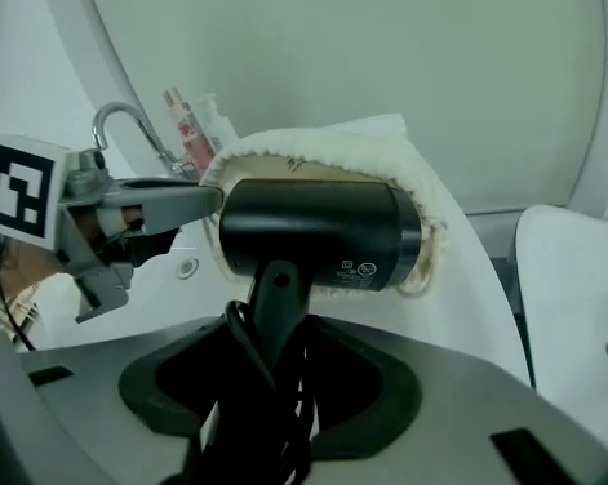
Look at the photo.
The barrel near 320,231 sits 0.112m from the camera.
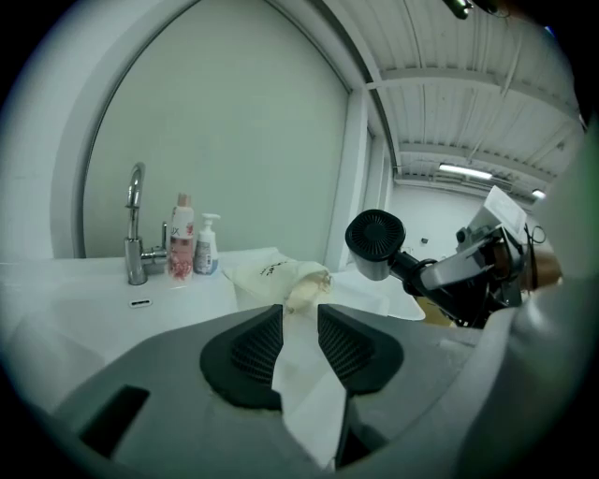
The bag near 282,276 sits 0.340m from the camera.
